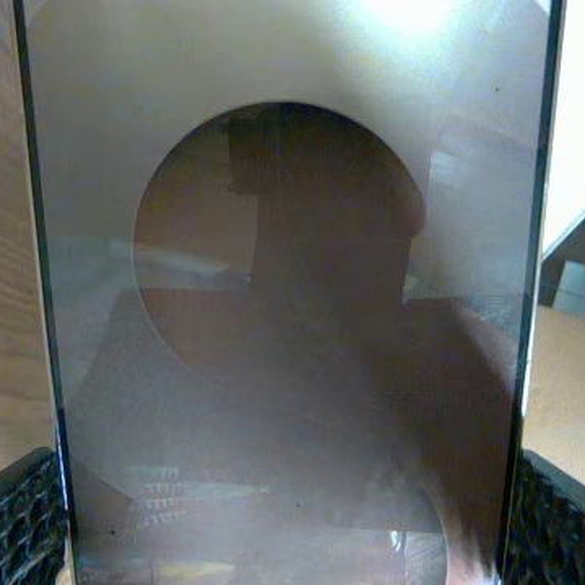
Relative to the gripper's current aim, how far over and up or down is the phone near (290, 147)? Reply in plain English. You point straight at the phone after moving 0.2 centimetres right and 5.8 centimetres up.
Looking down the gripper's axis, how far ahead of the tips is the phone? Reply in plain English. The axial distance from the jaws to the phone is 0.7 centimetres.
